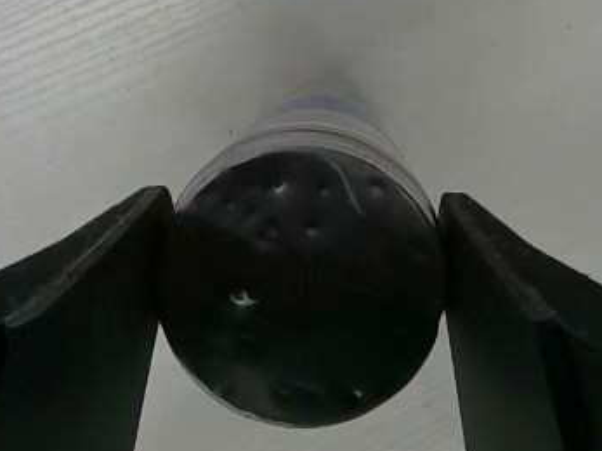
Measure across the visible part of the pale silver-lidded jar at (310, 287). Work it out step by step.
Real size ≈ 5.5 cm
Edges: (217, 157), (389, 396)
Size in the image = √((389 − 217)² + (396 − 157)²) = 294 px
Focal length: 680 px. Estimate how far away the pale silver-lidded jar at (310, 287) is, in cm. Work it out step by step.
Depth = focal length × real size ÷ size in the image = 680 × 5.5 ÷ 294 = 12.7 cm
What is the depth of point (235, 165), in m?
0.12
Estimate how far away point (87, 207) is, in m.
0.28
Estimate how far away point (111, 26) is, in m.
0.27
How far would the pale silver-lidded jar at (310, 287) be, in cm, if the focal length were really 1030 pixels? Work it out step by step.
Depth = focal length × real size ÷ size in the image = 1030 × 5.5 ÷ 294 = 19.3 cm
